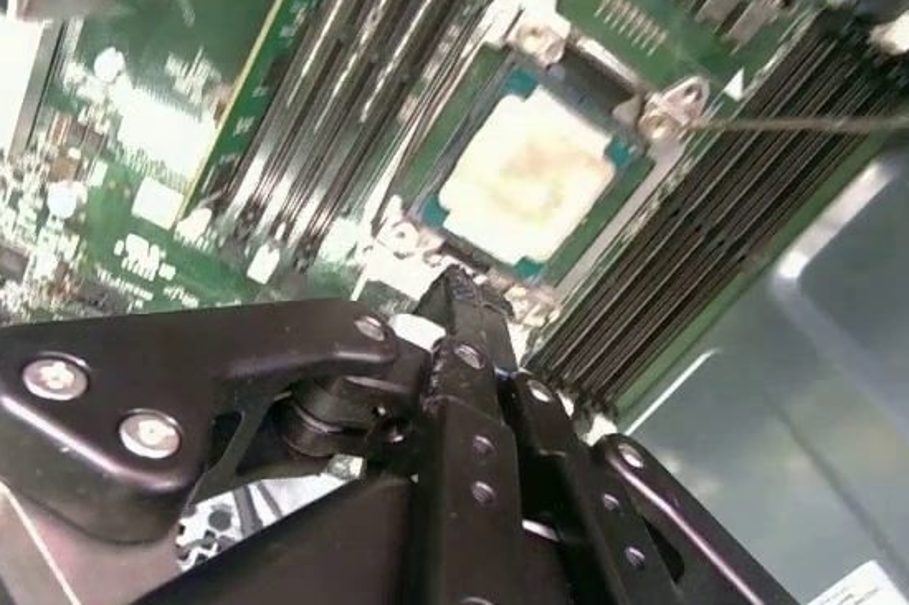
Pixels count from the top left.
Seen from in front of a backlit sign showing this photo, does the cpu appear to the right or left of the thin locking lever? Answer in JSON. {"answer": "left"}
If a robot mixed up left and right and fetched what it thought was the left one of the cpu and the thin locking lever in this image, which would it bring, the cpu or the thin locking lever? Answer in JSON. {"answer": "the thin locking lever"}
